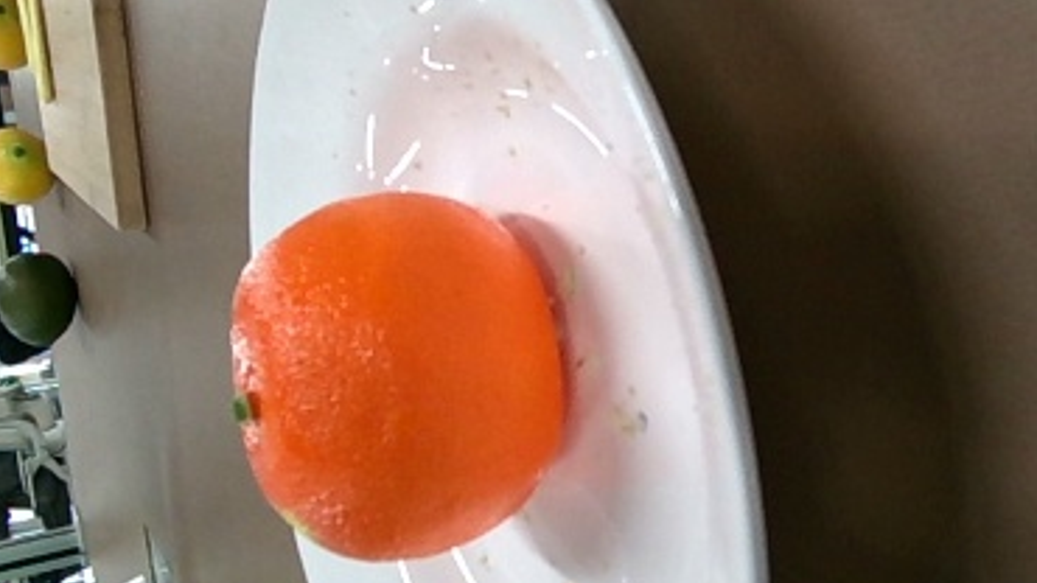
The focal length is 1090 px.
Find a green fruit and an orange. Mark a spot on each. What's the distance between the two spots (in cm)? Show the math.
Green fruit: pixel (37, 290), depth ≈ 97.6 cm
Orange: pixel (399, 365), depth ≈ 19.3 cm
Offset across the image ≈ 51.2 cm
Depth offset = 97.6 − 19.3 = 78.3 cm
Distance = √(offset across the image² + depth offset²) = √(51.2² + 78.3²) = 93.6 cm
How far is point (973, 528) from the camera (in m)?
0.148
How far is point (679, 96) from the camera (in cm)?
18.9
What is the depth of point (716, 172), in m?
0.184
